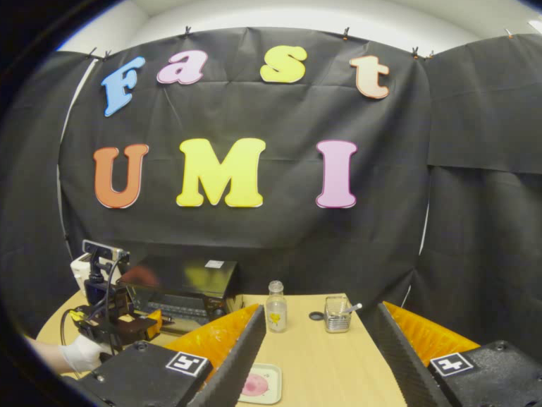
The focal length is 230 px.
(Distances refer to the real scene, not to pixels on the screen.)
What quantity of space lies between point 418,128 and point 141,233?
1.25m

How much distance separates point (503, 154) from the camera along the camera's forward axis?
388 mm

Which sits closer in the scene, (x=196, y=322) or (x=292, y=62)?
(x=196, y=322)

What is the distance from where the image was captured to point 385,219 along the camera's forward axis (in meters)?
0.85

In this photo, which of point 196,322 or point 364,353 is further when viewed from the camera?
point 196,322

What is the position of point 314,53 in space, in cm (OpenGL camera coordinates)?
(14.5, 79.0, -82.5)

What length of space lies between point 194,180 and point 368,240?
73.5cm

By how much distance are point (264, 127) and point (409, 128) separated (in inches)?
24.09

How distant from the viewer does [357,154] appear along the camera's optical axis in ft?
2.75

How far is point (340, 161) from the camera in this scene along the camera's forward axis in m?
0.84

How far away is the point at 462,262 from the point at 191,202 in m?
1.03

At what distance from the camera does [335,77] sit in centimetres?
83.1

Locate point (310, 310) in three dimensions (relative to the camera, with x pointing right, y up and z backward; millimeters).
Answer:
(117, -404, -686)

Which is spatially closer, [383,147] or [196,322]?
[196,322]

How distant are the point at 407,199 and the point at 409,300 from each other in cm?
56.3

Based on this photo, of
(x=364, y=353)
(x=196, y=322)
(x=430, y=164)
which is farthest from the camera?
(x=430, y=164)

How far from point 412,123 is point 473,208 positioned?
19.65 inches

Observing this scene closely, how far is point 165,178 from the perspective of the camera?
0.83 meters

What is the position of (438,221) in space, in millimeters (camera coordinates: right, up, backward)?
(657, -71, -737)

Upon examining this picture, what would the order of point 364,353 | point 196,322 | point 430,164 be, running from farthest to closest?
point 430,164 → point 196,322 → point 364,353

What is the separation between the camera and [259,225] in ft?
2.85

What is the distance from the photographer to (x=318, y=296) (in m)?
0.78

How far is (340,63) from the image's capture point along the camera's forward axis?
32.40 inches
